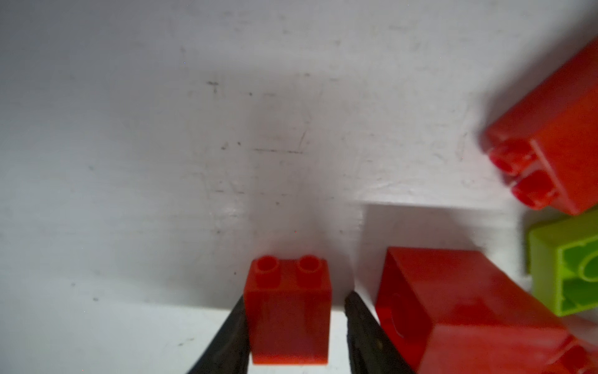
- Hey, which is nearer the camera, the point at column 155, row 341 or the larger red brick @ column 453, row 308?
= larger red brick @ column 453, row 308
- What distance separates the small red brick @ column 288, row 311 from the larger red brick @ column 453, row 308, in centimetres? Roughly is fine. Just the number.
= 5
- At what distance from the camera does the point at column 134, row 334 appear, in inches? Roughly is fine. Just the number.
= 4
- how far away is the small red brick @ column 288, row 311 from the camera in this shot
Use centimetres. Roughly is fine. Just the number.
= 8
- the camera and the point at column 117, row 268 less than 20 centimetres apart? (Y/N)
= Y
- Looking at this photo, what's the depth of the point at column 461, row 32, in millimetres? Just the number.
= 59
